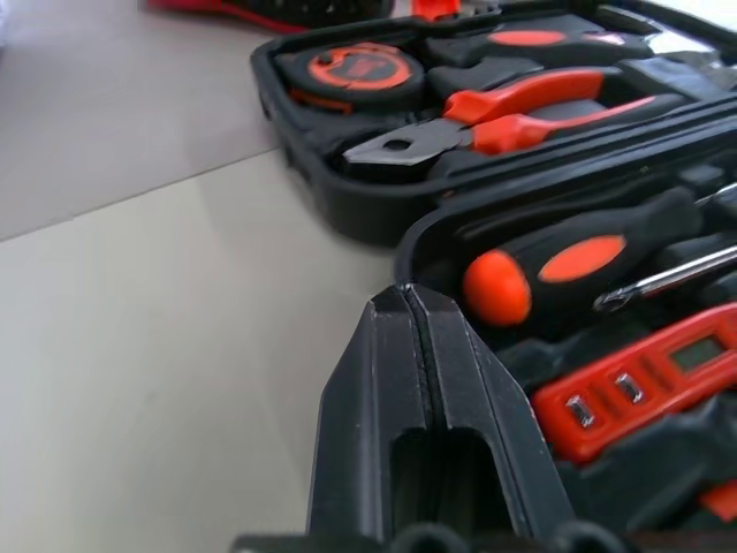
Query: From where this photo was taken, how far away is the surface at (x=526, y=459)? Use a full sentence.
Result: Measured from the camera, the surface at (x=526, y=459) is 5.7 centimeters away.
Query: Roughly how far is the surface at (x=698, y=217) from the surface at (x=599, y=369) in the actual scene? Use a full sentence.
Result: The Euclidean distance from the surface at (x=698, y=217) to the surface at (x=599, y=369) measures 7.8 centimeters.
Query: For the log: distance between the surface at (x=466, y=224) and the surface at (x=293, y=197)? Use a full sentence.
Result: The real-world distance between the surface at (x=466, y=224) and the surface at (x=293, y=197) is approximately 8.0 centimeters.
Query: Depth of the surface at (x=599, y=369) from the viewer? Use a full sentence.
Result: From where the picture was taken, the surface at (x=599, y=369) is about 11.0 centimeters away.
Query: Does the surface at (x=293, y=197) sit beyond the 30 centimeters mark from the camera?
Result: no
